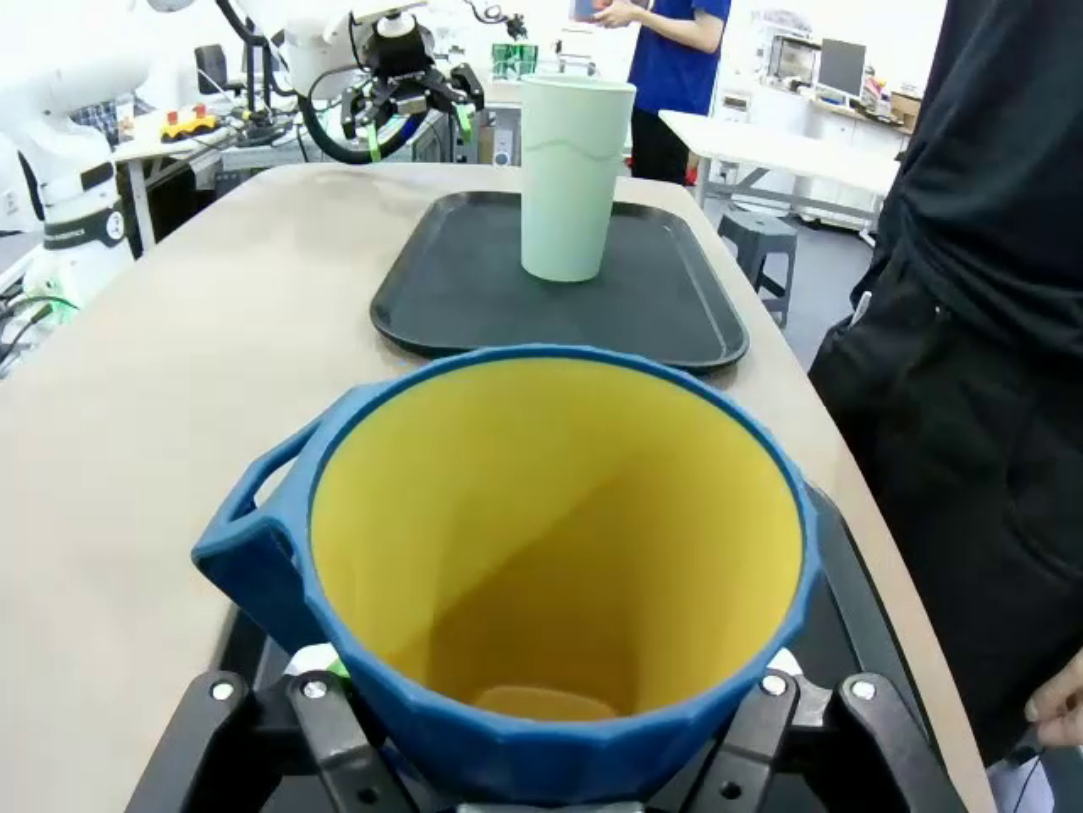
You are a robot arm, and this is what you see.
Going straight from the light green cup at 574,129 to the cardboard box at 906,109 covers 386.8 cm.
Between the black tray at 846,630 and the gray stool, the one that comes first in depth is the black tray.
